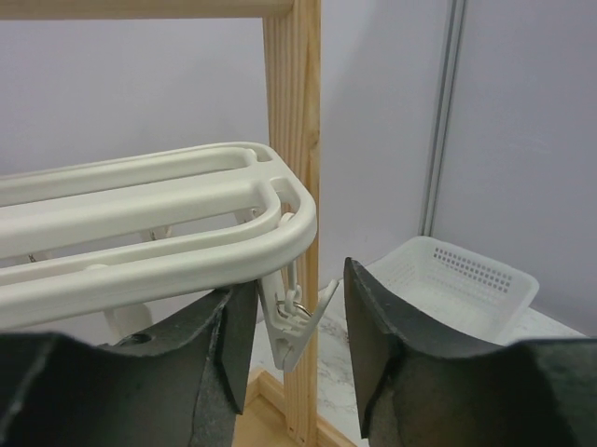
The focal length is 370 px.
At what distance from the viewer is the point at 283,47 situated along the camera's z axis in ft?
0.871

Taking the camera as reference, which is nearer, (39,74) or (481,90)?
(39,74)

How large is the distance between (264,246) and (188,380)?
2.21 inches

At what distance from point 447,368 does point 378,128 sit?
0.769 m

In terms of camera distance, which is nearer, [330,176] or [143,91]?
[143,91]

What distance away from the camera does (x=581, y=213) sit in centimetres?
69.5

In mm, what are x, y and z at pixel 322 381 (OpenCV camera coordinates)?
(31, 270, 625)

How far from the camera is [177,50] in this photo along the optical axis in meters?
0.486

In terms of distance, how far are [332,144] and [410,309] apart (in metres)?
0.642

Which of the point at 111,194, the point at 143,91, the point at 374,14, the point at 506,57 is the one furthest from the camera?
the point at 506,57

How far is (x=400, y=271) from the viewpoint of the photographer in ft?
2.664

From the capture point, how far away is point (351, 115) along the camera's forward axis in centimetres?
71.2

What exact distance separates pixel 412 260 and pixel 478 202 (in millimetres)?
215

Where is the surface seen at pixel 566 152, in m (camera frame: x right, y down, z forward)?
(0.499, -0.138, 0.685)

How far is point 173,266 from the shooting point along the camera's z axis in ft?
0.360

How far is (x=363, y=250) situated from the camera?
89.1 centimetres

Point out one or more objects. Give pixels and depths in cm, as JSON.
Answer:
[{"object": "dangling clip", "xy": [297, 326], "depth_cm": 15.3}]

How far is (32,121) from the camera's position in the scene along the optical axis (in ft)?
1.374
